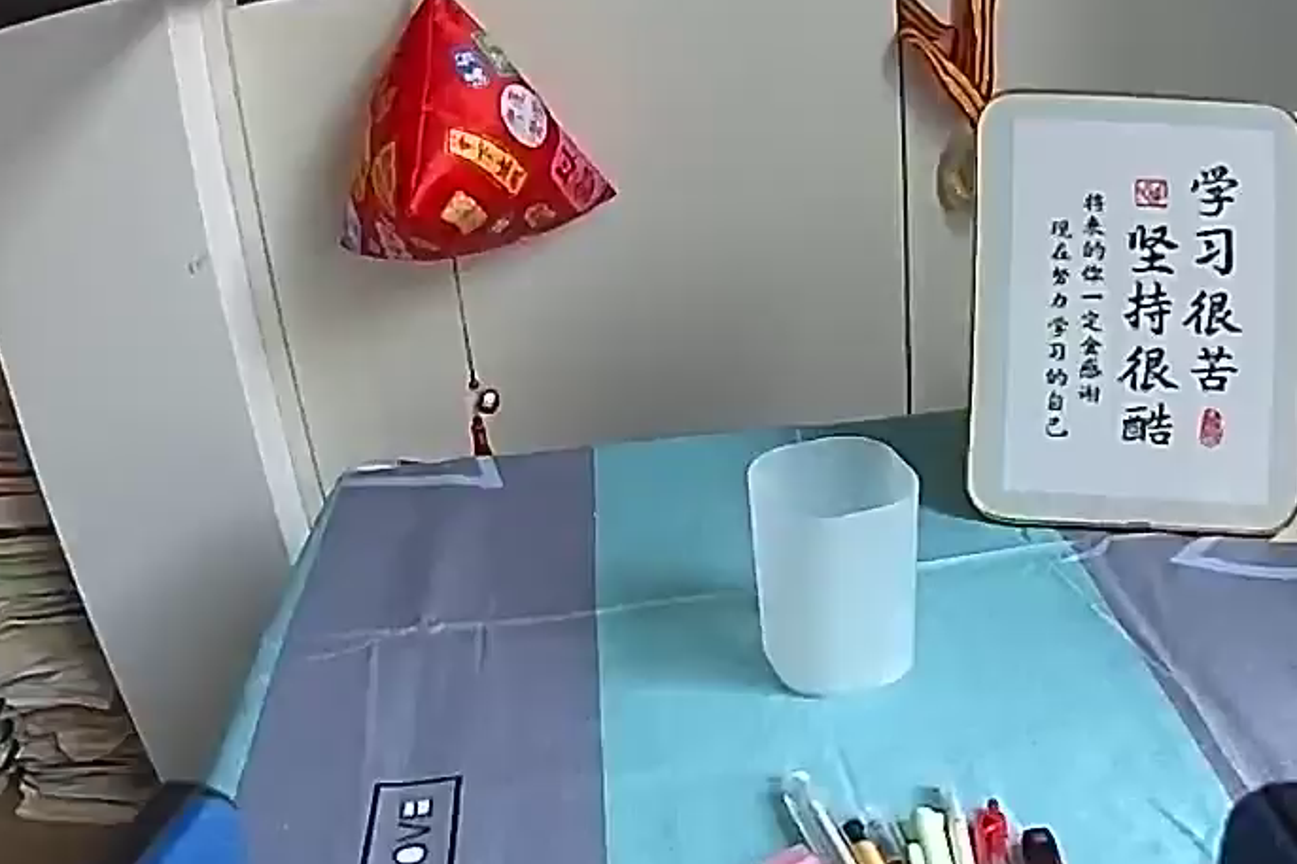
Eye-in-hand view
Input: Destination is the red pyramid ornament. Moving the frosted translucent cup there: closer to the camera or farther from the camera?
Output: Farther
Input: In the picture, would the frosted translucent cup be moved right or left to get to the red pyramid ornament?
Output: Left
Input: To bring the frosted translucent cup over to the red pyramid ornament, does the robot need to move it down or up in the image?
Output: Up
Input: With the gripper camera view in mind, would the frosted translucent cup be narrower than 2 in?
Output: No
